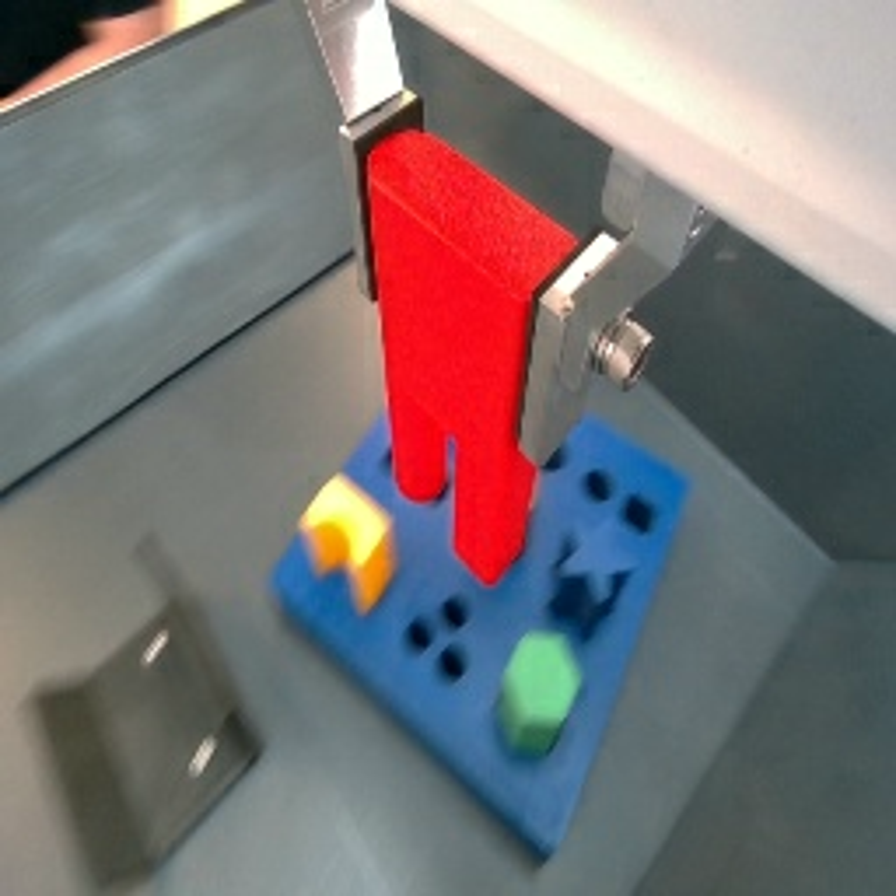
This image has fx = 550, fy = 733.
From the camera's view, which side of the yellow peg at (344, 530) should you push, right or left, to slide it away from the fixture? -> left
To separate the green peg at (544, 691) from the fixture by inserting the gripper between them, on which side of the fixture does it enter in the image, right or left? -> right
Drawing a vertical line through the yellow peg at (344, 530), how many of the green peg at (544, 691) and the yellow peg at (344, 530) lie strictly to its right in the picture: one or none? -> one
